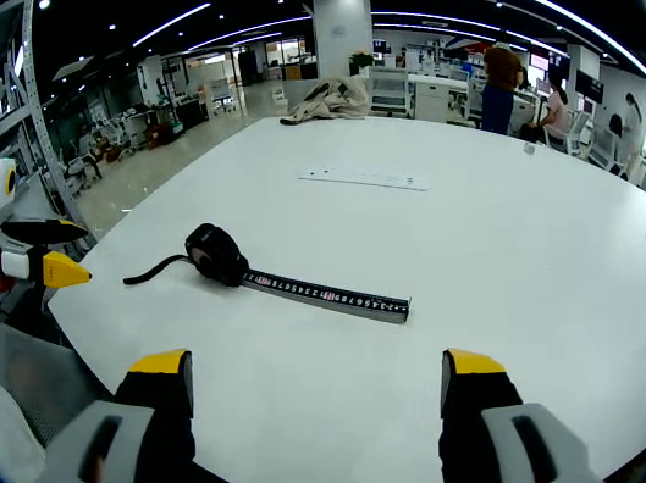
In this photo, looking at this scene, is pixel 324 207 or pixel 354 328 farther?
pixel 324 207

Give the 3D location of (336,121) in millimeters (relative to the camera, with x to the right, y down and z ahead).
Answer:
(57, -496, 986)

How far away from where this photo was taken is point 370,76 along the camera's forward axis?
2.695 metres

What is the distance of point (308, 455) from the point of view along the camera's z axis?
0.626 feet

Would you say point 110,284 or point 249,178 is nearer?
point 110,284

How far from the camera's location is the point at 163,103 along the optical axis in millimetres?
3820

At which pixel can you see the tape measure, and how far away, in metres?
(215,253), 0.330 metres

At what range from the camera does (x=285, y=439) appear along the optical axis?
0.205 m

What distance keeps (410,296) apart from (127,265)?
0.524 meters

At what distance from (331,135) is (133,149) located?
4.945 meters

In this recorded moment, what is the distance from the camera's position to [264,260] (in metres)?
0.404

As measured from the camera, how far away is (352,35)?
165.47 inches

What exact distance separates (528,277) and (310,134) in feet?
2.610

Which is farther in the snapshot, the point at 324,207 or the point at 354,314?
the point at 324,207

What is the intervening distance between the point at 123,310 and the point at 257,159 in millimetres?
559

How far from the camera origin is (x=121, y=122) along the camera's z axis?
350.4cm

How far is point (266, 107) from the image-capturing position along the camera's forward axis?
4544 mm

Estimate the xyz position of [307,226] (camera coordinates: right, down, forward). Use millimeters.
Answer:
(-29, -27, 464)
